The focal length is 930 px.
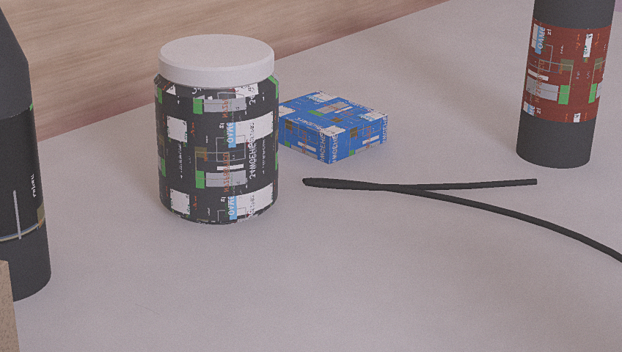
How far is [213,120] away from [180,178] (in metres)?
0.052

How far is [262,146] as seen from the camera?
635 millimetres

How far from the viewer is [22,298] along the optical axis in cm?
55.8

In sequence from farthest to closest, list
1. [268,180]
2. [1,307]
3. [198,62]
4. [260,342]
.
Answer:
[268,180] > [198,62] > [260,342] > [1,307]

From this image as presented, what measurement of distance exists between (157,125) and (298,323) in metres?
0.184

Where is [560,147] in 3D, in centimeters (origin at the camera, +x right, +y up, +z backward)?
(19.8, 2.2, -74.2)

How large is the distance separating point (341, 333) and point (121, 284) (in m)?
0.143

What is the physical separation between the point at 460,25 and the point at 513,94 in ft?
0.792

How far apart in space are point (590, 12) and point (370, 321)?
0.308 meters

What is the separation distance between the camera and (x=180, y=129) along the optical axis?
618 mm

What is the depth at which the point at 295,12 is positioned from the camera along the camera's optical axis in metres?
1.051

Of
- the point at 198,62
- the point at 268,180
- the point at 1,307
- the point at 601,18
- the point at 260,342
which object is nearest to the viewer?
the point at 1,307

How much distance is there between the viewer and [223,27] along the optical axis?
3.165 ft

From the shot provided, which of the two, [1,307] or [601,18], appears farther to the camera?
[601,18]

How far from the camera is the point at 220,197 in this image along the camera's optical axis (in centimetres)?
63.4

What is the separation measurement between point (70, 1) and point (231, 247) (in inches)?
12.27

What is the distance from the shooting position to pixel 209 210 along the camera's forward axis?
63.8cm

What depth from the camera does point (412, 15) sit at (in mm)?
1162

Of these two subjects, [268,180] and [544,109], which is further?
[544,109]

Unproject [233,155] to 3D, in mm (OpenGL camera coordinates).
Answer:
(-52, 14, -623)

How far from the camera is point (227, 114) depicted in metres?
0.610

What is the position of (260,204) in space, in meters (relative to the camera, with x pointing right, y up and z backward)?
(-0.035, -0.020, -0.652)

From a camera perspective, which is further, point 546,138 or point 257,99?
point 546,138
